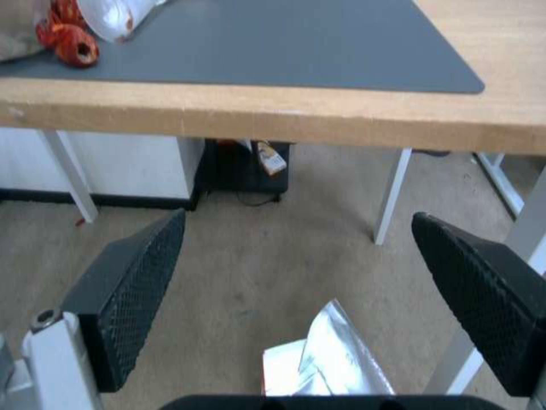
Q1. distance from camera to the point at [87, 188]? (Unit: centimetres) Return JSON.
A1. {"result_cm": 116.7}

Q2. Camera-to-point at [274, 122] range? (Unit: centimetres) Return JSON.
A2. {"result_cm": 22.5}

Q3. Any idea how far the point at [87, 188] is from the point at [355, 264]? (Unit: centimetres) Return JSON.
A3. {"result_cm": 113.7}

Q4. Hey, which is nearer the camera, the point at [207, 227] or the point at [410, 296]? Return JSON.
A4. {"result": "point at [410, 296]"}

